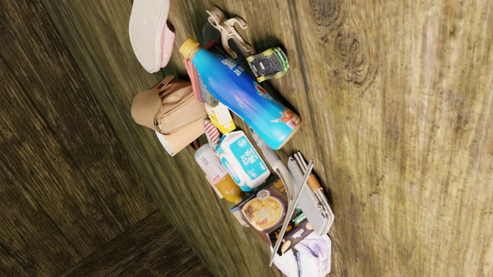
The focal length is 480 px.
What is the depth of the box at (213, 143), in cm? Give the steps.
Edge pixels: (205, 118), (224, 167)
Physical size: about 12.4 cm
Apparent size = sqrt((224 - 205)^2 + (167 - 118)^2) = 53 px
Depth = focal length * physical size / apparent size = 480 * 12.4 / 53 = 112.3 cm
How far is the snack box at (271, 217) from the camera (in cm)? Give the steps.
Edge pixels: (254, 191), (294, 246)
Physical size: about 13.1 cm
Apparent size = sqrt((294 - 254)^2 + (246 - 191)^2) = 68 px
Depth = focal length * physical size / apparent size = 480 * 13.1 / 68 = 92.5 cm
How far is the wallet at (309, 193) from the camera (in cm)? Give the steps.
Edge pixels: (288, 160), (329, 230)
Physical size: about 14.3 cm
Apparent size = sqrt((329 - 288)^2 + (230 - 160)^2) = 81 px
Depth = focal length * physical size / apparent size = 480 * 14.3 / 81 = 84.7 cm
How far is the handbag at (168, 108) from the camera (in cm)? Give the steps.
Edge pixels: (133, 119), (191, 85)
Physical size: about 15.5 cm
Apparent size = sqrt((191 - 133)^2 + (119 - 85)^2) = 67 px
Depth = focal length * physical size / apparent size = 480 * 15.5 / 67 = 111.0 cm
